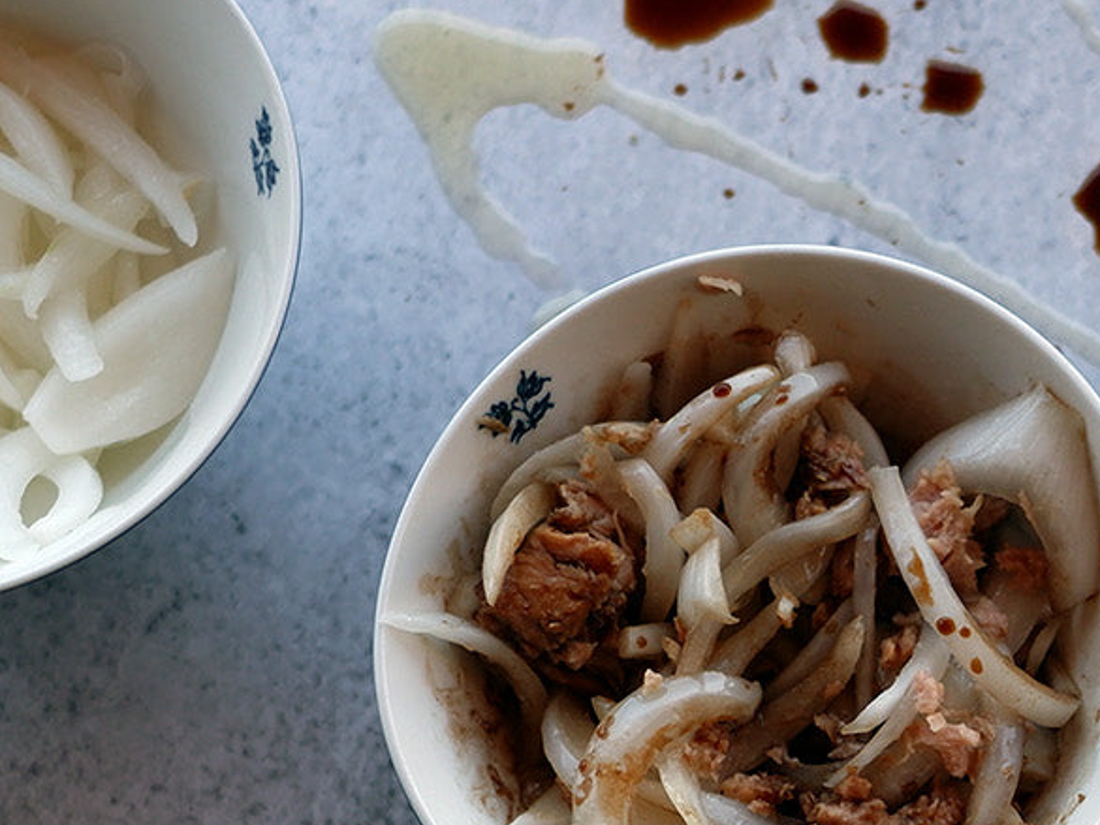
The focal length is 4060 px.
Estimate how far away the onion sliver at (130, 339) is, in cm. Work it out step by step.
Endpoints: (231, 252), (51, 449)
Real size ≈ 3.9 cm
Apparent size = √((231 − 51)² + (449 − 252)²) = 267 px
Distance = focal length × real size / apparent size = 4060 × 3.9 / 267 = 59.3 cm
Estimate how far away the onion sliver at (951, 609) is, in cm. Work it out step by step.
Endpoints: (871, 470), (1065, 723)
Real size ≈ 4.6 cm
Apparent size = √((1065 − 871)² + (723 − 470)²) = 319 px
Distance = focal length × real size / apparent size = 4060 × 4.6 / 319 = 58.5 cm
